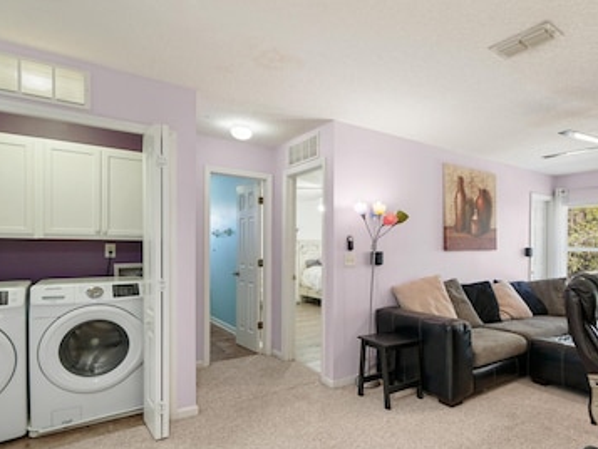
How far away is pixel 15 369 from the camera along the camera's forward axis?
290 centimetres

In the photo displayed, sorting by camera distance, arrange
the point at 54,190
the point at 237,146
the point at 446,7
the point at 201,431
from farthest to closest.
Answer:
the point at 237,146
the point at 54,190
the point at 201,431
the point at 446,7

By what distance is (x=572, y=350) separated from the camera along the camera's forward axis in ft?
9.54

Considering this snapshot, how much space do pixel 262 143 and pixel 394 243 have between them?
1850 mm

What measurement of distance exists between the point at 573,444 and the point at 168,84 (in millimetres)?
3743

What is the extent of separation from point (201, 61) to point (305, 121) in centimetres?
118

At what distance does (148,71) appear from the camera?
2.99m

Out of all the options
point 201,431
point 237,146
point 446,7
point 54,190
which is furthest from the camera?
point 237,146

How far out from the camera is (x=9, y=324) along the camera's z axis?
293cm

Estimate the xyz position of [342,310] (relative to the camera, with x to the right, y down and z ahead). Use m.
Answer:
(0.44, 0.81, 3.57)

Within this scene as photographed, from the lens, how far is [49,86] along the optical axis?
9.42 feet

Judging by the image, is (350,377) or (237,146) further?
(237,146)

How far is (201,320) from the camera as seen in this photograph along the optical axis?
4.36 metres

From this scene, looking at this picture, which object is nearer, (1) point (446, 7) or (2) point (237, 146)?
(1) point (446, 7)

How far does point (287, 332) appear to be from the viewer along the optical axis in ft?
14.5

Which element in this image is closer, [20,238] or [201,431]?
[201,431]

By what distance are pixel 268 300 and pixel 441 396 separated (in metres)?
2.30

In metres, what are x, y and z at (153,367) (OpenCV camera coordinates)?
(-0.91, 0.96, 2.82)

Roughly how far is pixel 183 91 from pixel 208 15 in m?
1.05

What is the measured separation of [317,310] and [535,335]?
4.94m

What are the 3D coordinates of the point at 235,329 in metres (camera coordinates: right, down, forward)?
(-0.76, 1.41, 5.45)

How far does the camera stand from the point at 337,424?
109 inches

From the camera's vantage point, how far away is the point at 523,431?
93.4 inches
